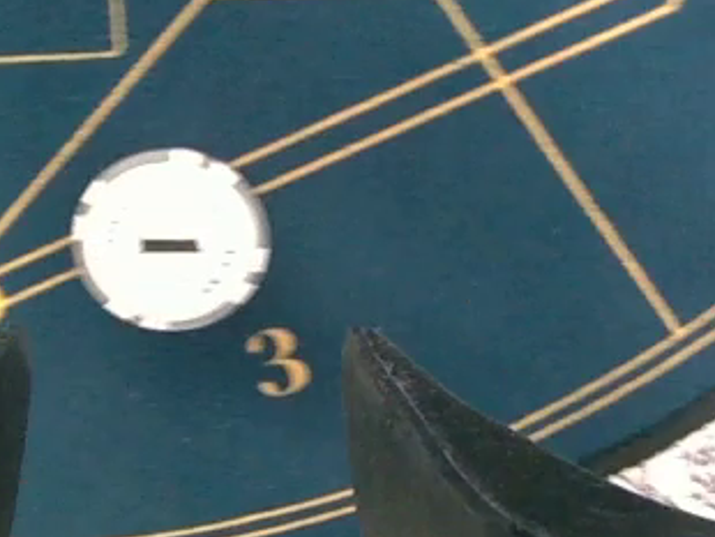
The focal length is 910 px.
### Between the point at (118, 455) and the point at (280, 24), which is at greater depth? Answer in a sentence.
It's the point at (118, 455).

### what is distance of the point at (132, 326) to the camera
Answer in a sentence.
The depth is 7.7 in.

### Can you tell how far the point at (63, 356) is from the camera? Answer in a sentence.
The depth is 7.7 in.

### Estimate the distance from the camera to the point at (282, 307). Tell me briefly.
Roughly 7.8 in.

